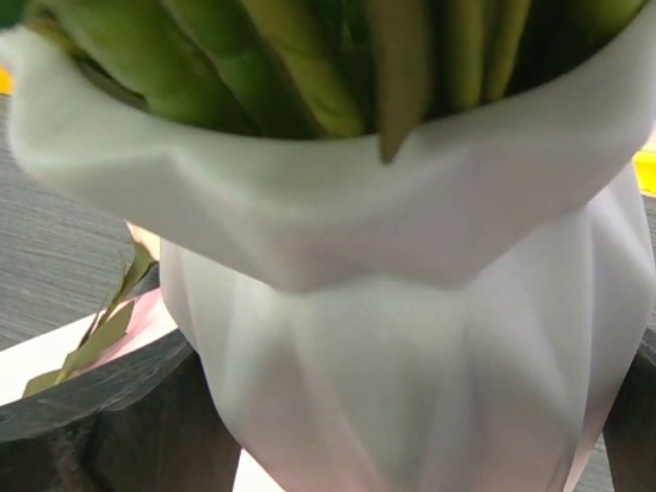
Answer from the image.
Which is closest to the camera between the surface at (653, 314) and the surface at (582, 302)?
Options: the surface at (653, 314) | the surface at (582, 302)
the surface at (582, 302)
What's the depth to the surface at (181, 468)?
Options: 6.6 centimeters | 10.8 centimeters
10.8 centimeters
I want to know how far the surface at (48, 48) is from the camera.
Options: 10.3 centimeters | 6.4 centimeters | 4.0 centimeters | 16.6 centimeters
6.4 centimeters
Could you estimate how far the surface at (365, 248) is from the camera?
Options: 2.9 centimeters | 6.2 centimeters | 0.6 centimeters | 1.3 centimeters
6.2 centimeters
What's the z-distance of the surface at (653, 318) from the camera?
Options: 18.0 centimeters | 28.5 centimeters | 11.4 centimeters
28.5 centimeters
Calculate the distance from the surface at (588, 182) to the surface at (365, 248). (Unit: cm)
2.4 centimeters
